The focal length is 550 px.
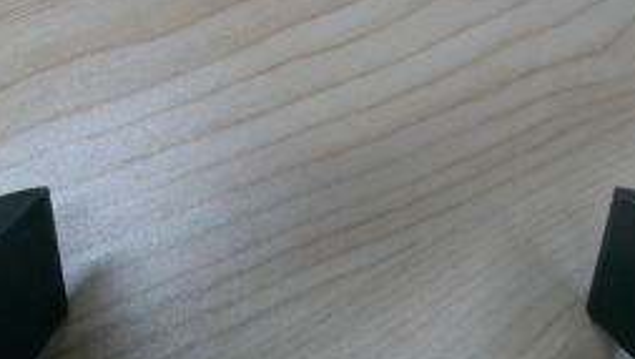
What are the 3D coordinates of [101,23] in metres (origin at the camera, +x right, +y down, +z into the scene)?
(-0.063, -0.046, 0.158)

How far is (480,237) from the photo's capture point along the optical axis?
0.441 ft

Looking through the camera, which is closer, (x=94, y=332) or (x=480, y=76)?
(x=94, y=332)

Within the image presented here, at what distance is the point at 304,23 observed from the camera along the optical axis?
0.164 m

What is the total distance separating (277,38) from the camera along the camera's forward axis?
6.30 inches

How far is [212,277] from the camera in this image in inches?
4.87

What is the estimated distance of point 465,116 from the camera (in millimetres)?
152

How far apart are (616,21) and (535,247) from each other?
85mm

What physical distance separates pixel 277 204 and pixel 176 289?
0.104ft

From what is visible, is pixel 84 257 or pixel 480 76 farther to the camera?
pixel 480 76

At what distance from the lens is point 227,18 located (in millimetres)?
163

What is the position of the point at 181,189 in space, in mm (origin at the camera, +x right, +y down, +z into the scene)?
(-34, 3, 134)

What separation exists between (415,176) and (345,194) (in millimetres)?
19

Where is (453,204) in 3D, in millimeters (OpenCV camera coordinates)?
(33, 6, 138)

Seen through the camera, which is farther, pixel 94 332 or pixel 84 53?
pixel 84 53

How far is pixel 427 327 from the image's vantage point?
0.122 metres

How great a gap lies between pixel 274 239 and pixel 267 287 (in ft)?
0.039

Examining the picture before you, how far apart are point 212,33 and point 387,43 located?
51 millimetres

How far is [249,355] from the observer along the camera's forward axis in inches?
4.56

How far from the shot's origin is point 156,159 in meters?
0.137

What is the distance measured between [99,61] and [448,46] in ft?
0.329
